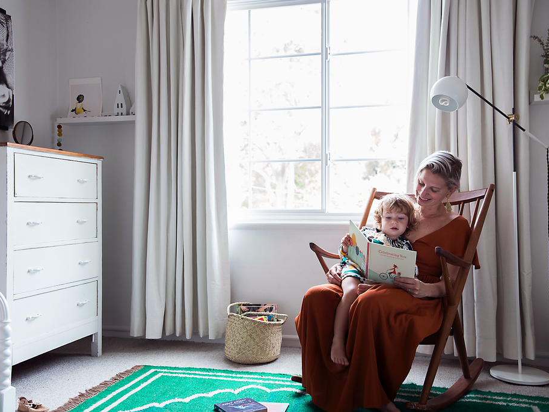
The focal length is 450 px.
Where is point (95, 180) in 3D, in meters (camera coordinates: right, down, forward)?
(-1.05, -0.15, 2.61)

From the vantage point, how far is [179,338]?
2.89 metres

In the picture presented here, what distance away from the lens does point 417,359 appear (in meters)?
2.52

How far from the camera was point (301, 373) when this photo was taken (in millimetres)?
2259

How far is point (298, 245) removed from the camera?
2.76m

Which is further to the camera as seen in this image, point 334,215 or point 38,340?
point 334,215

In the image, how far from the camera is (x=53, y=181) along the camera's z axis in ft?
7.43

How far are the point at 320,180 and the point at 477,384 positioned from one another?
1.40 m

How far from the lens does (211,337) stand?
8.80ft

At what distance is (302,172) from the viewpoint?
9.47ft

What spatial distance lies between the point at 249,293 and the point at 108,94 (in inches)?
64.2

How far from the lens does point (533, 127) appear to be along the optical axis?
8.03 feet

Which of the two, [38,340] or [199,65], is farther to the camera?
[199,65]

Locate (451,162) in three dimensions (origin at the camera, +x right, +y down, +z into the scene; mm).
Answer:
(795, -197, 2055)

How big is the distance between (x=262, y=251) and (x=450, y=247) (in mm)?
1194

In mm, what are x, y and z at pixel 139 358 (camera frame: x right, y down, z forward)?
(-764, 859, 2528)

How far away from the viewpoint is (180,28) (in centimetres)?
277

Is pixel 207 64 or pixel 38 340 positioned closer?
pixel 38 340

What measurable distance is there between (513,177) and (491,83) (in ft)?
1.74

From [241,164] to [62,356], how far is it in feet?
5.14

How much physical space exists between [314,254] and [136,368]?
119 cm
